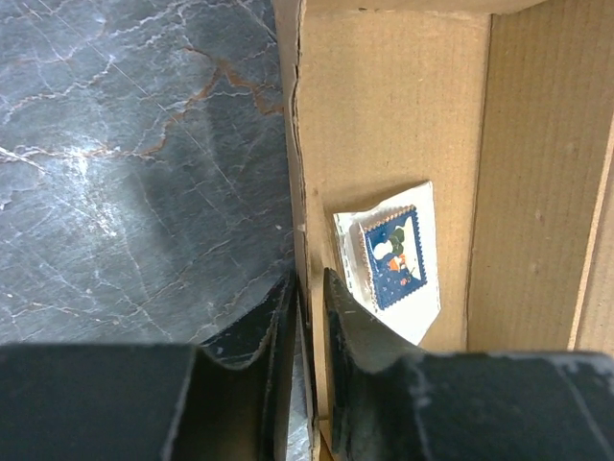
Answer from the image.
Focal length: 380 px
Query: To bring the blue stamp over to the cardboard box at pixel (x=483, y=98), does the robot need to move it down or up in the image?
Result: up
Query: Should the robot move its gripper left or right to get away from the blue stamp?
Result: left
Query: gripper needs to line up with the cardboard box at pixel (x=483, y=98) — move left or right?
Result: right
